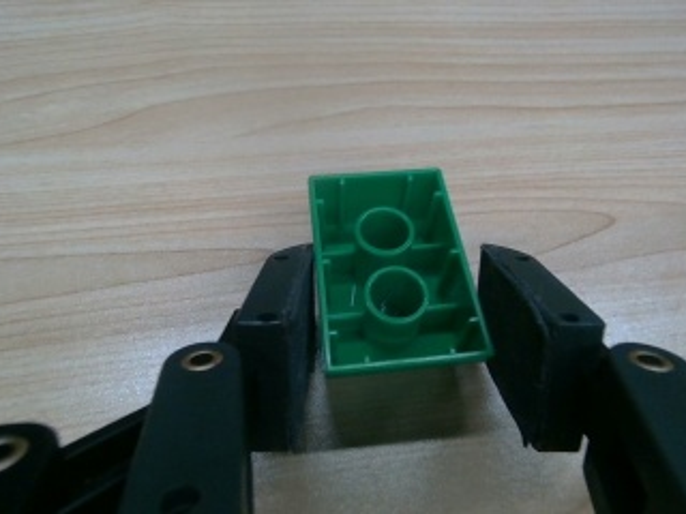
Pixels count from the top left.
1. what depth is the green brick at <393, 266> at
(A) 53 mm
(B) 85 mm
B
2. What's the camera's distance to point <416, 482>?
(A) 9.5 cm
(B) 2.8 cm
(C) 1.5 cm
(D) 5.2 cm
A
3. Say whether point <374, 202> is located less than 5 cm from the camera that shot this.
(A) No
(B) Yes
A
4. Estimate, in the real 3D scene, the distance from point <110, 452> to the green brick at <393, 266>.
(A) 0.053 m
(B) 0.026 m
A
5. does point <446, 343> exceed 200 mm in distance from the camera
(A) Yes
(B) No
B
